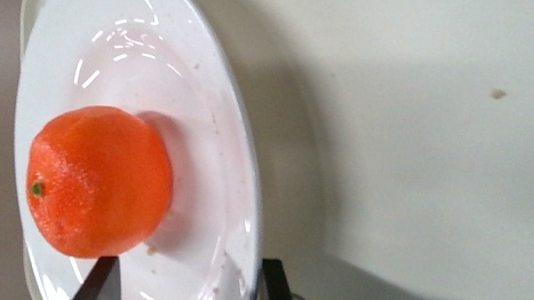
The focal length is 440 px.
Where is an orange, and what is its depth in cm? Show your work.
Pixel: (98, 173)
Edge pixels: (28, 182), (172, 182)
Apparent span = 172 − 28 = 144 px
True span ≈ 6.2 cm
Distance from the camera = focal length × true span ÷ apparent span = 440 × 6.2 ÷ 144 = 18.9 cm
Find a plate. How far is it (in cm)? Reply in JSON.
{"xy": [119, 39], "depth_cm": 22.3}
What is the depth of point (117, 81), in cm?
23.4
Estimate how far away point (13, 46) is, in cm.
40.1
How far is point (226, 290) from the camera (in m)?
0.171
